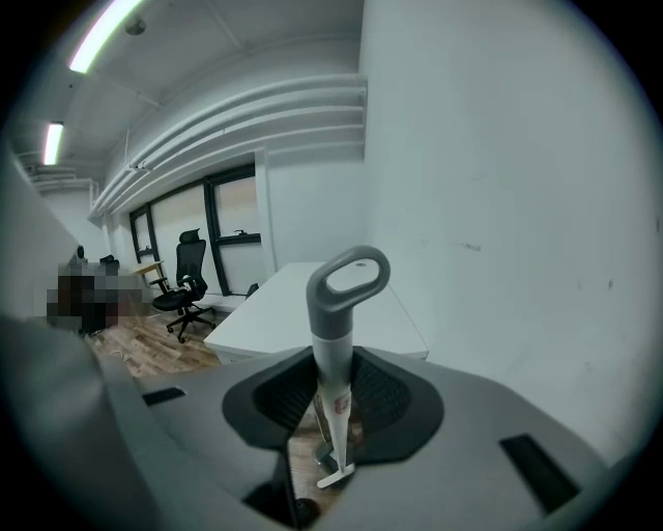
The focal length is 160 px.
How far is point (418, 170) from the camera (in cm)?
34.8
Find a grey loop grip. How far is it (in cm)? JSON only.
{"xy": [329, 307], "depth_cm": 7.5}
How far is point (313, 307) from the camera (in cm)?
7.7
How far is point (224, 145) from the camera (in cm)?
123.9
